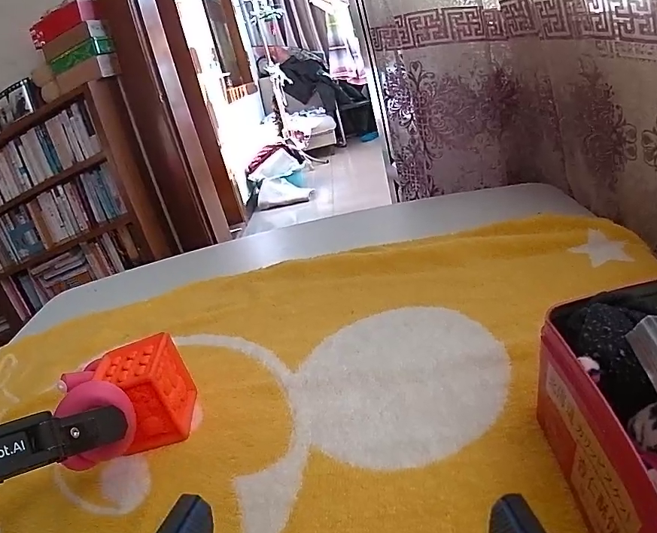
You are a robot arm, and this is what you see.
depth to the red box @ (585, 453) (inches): 5.8
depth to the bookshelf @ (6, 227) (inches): 61.2
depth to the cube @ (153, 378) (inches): 9.8
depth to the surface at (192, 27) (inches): 102.4
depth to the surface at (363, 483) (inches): 7.9
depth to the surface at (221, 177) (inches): 108.5
